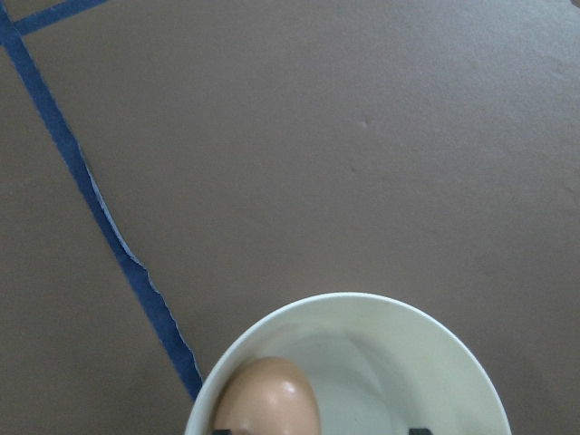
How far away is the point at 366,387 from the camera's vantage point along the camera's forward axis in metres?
0.198

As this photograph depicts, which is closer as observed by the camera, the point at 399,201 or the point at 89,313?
the point at 89,313

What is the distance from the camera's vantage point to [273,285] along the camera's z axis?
207mm

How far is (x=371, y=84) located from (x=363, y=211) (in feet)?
0.246

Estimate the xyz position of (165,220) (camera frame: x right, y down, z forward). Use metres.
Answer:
(-0.062, 0.000, 0.208)

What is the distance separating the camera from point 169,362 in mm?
193

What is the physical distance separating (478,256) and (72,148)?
0.216m

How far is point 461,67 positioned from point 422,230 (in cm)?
10.4

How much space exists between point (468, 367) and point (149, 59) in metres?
0.217

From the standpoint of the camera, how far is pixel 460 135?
0.782 feet

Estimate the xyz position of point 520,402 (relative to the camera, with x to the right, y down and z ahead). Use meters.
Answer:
(0.113, 0.090, 0.207)

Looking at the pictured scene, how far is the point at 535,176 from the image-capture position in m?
0.238

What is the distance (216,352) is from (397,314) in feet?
0.278

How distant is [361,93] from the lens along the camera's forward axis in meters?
0.237

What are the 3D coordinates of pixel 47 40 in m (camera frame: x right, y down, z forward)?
(-0.129, -0.096, 0.223)

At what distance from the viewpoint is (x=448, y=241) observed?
0.222m

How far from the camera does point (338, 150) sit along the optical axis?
22.7 cm

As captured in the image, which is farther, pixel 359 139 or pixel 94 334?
pixel 359 139

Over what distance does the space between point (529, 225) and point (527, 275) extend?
28 millimetres

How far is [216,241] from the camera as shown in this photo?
208 millimetres
